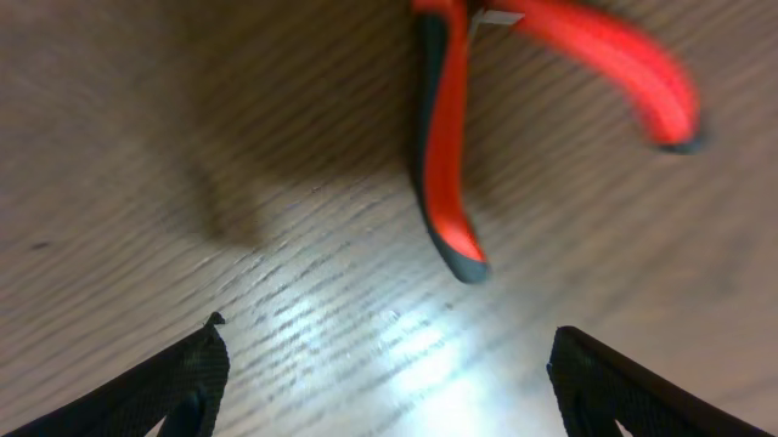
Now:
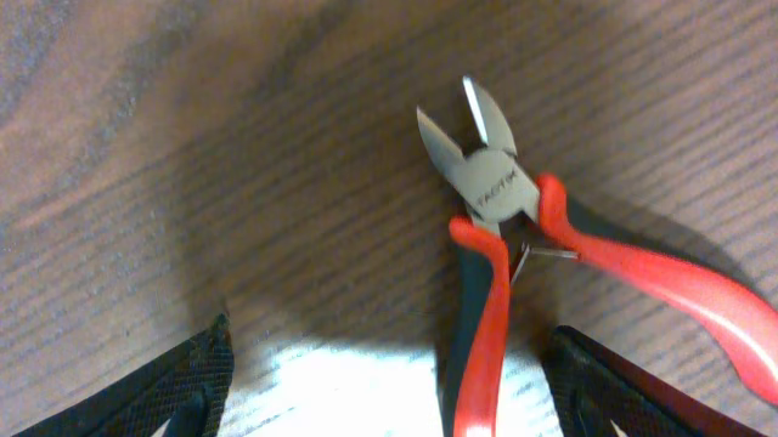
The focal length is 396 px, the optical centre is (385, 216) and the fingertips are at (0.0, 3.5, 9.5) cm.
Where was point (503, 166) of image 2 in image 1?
out of view
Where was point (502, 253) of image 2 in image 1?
[457, 15]
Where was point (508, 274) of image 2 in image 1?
[463, 37]
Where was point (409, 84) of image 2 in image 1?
out of view
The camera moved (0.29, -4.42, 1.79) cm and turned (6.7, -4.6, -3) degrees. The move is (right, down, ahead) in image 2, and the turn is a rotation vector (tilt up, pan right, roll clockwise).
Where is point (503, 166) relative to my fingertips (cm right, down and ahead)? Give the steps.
In image 1: out of view, so can't triangulate
Estimated depth ≈ 8.2 cm
Right of the camera = (x − centre x) × depth / focal length = (503 − 385) × 8.2 / 396 = 2.4 cm
Down from the camera = (y − centre y) × depth / focal length = (166 − 216) × 8.2 / 396 = -1.0 cm
Offset = (right, down, depth) − fingertips = (2.4, -1.0, 8.2) − (0.0, 3.5, 9.5) = (2.4, -4.5, -1.3) cm
Would the fingertips close on that exact spot? no
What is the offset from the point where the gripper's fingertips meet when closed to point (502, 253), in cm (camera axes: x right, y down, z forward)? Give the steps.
In image 1: (457, 15)
Lens distortion: small
Corrected for the turn = (457, 15) rotated by (-6.7, 4.6, 3) degrees = (495, 72)
Parallax in y = 72 − 253 = -181 px
Pixels from centre = 72 − 216 = -144 px
Depth = (focal length × move down − pixels from centre × move ahead) / parallax = (396 × (-4.42) − (-144) × 1.79) / (-181) = (-1750.32 − (-257.76)) / (-181) = -1492.56 / (-181) = 8.2 cm
Right of the camera = (x − centre x) × depth / focal length = (502 − 385) × 8.2 / 396 = 2.4 cm
Down from the camera = (y − centre y) × depth / focal length = (253 − 216) × 8.2 / 396 = 0.8 cm
Offset = (right, down, depth) − fingertips = (2.4, 0.8, 8.2) − (0.0, 3.5, 9.5) = (2.4, -2.7, -1.3) cm
Would the fingertips close on that exact spot? no
